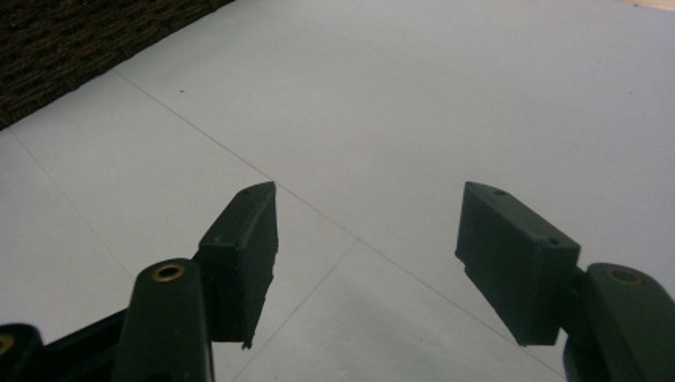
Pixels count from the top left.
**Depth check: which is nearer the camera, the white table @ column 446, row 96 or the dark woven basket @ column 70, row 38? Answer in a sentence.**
Weighing the white table @ column 446, row 96 against the dark woven basket @ column 70, row 38 for camera distance, the nearer is the white table.

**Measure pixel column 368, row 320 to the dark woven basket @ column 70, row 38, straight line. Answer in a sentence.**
Going straight from pixel column 368, row 320 to the dark woven basket @ column 70, row 38 covers 319 millimetres.

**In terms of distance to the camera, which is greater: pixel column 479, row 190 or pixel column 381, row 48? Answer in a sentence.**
Comparing pixel column 479, row 190 with pixel column 381, row 48, the object at greater depth is pixel column 381, row 48.

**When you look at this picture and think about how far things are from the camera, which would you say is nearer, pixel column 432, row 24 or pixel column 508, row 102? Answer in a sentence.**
Of pixel column 432, row 24 and pixel column 508, row 102, nearest the camera position is pixel column 508, row 102.

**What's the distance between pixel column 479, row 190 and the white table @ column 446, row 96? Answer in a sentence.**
distance from pixel column 479, row 190 to the white table @ column 446, row 96 is roughly 163 millimetres

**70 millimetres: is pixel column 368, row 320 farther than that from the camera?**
yes

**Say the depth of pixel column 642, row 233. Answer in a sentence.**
Measured from the camera, pixel column 642, row 233 is 164 millimetres away.

